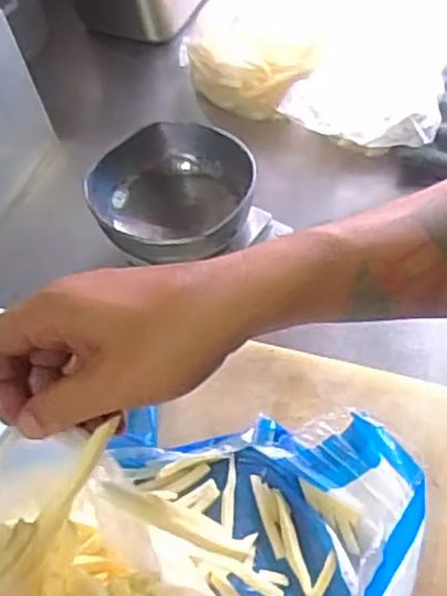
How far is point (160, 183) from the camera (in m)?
0.627
